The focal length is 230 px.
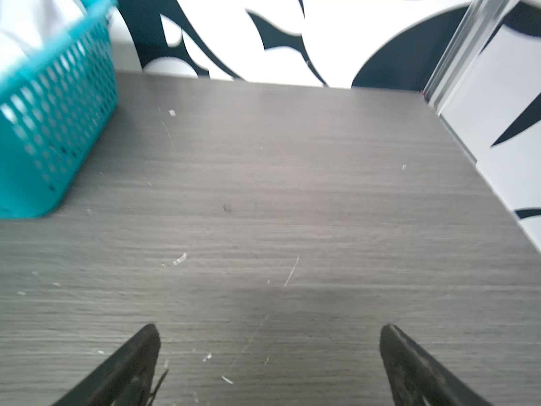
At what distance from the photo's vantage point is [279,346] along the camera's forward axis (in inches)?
5.99

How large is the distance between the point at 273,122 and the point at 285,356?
263 millimetres

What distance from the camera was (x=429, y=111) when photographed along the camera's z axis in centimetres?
36.9

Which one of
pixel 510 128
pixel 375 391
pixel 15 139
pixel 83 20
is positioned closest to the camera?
pixel 375 391

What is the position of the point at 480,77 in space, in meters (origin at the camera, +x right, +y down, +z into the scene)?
(0.331, -0.184, 0.354)

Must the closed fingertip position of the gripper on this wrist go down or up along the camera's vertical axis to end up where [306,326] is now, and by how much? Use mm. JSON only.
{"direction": "down", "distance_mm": 31}

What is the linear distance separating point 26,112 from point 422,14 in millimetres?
490

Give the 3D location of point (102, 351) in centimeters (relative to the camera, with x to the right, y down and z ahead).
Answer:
(-10.7, 8.8, 14.5)

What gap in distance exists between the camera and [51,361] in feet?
0.462

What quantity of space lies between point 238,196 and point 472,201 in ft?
0.849

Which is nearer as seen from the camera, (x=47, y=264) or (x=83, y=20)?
(x=47, y=264)

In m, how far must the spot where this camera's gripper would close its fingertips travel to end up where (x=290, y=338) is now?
0.073

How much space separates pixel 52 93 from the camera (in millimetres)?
191

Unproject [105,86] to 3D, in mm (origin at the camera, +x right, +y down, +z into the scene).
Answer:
(-198, -132, 277)

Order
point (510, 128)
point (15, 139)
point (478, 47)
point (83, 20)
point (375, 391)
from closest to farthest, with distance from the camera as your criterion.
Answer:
point (375, 391), point (15, 139), point (83, 20), point (510, 128), point (478, 47)

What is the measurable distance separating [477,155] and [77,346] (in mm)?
512

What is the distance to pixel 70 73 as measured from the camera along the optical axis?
209 millimetres

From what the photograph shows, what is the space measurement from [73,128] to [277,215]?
214 mm

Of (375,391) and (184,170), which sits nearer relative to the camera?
(375,391)

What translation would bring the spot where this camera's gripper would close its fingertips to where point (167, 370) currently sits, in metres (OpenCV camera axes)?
(-0.064, 0.046, 0.047)

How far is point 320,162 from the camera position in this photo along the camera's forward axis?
0.273m

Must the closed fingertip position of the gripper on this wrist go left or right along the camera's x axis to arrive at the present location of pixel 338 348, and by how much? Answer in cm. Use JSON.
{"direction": "right", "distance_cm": 4.6}

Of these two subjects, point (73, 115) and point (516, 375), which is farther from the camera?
point (73, 115)

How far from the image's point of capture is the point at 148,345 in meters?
0.078

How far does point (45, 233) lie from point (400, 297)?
298mm

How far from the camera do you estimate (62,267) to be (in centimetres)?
17.7

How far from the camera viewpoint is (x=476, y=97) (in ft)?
1.177
